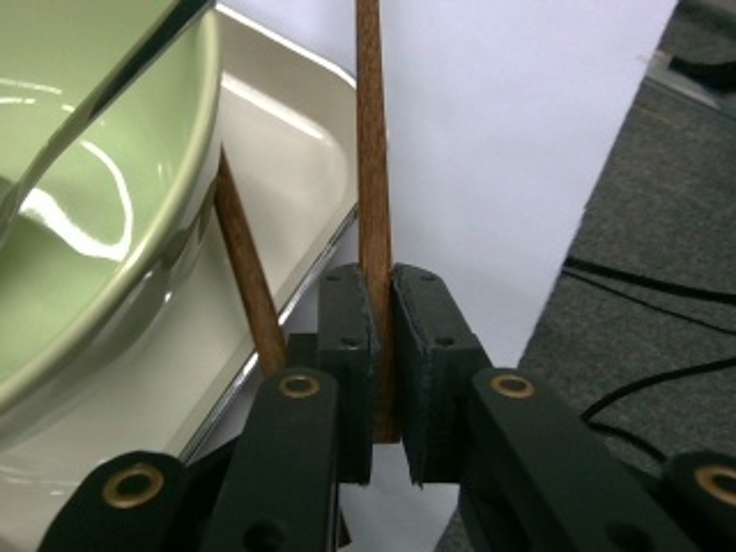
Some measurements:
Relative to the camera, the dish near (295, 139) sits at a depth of 15 cm.
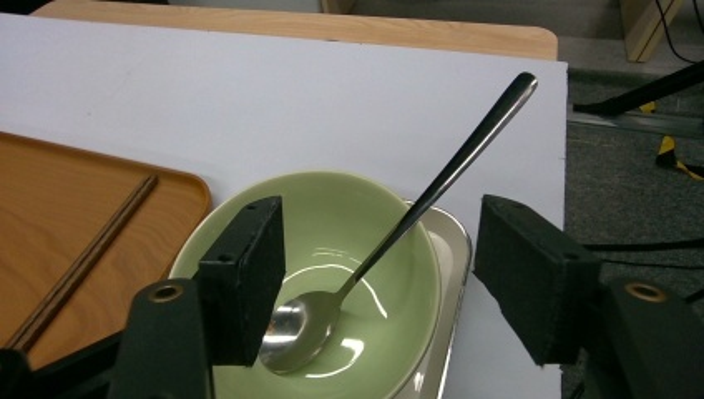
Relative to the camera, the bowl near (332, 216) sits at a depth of 20 cm.
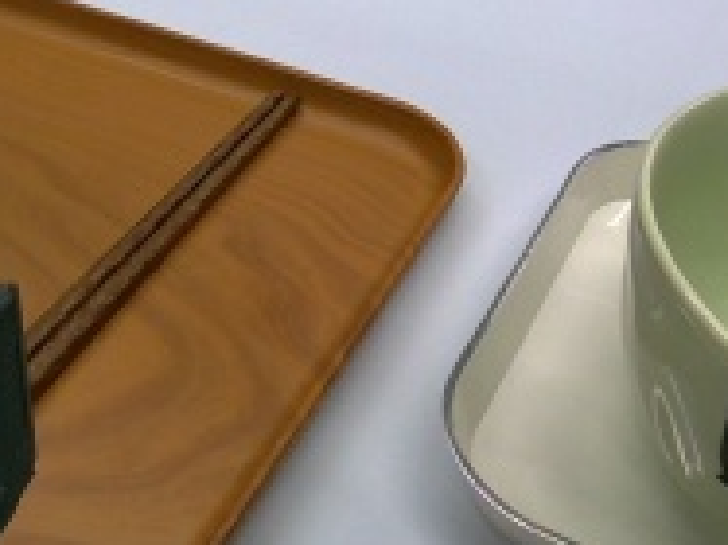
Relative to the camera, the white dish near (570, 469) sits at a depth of 20 cm.
